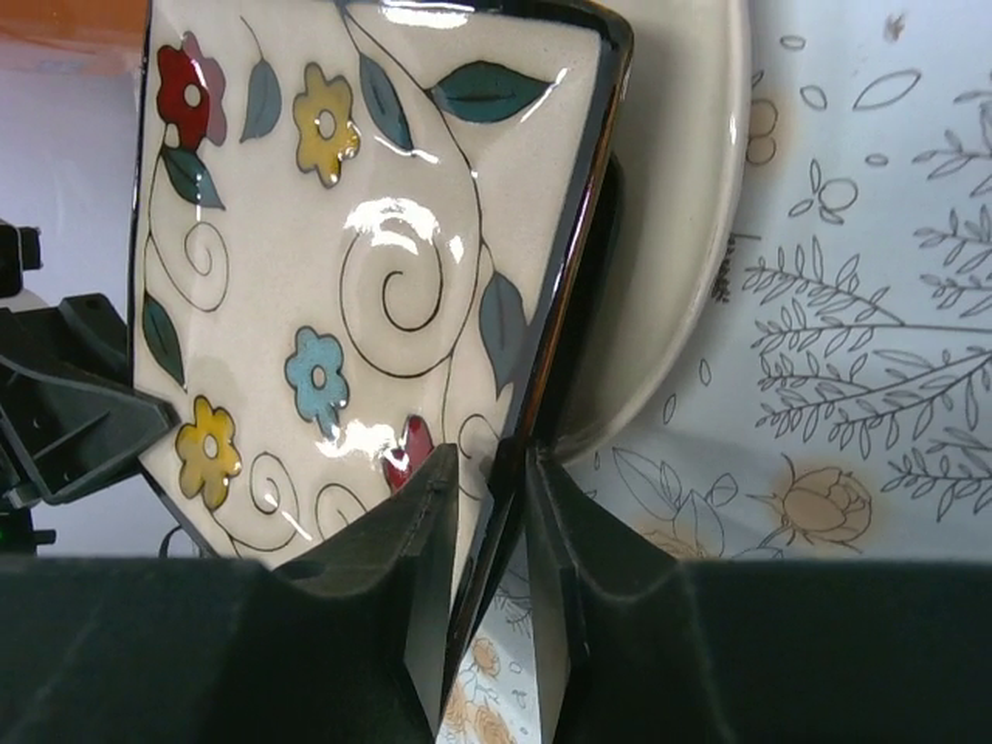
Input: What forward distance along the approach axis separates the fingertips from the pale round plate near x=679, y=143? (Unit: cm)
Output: about 4.6 centimeters
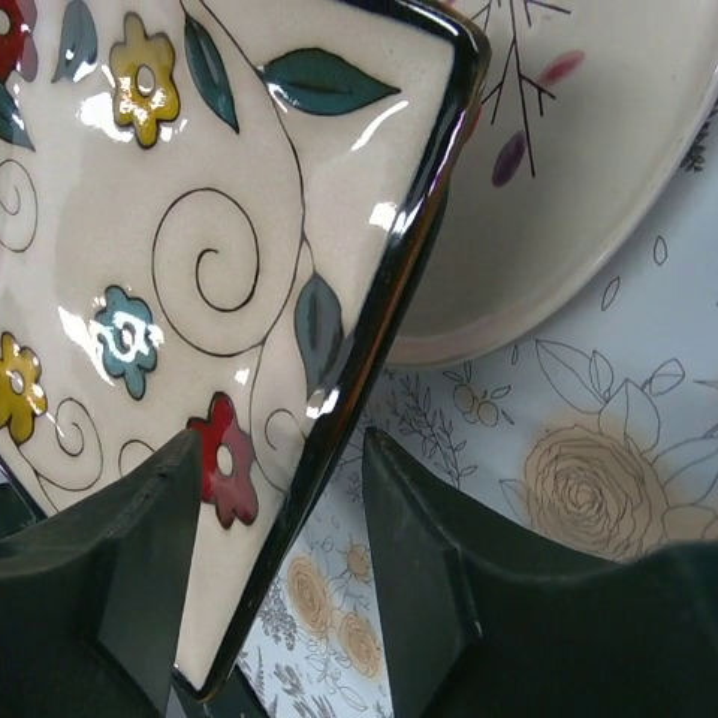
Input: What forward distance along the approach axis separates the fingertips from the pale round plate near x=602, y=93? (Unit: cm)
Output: about 5.5 centimeters
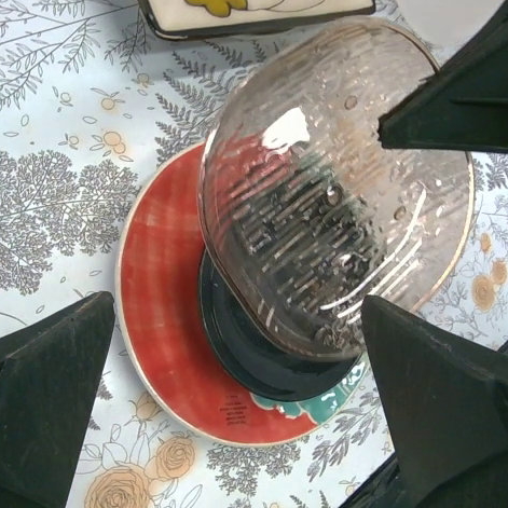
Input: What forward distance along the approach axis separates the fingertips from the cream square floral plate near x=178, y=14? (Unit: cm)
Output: about 20.1 centimeters
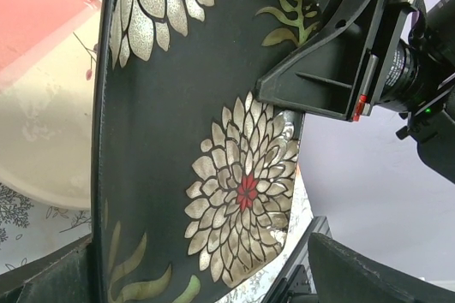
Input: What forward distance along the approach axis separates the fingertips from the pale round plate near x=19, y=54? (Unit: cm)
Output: about 17.4 centimeters
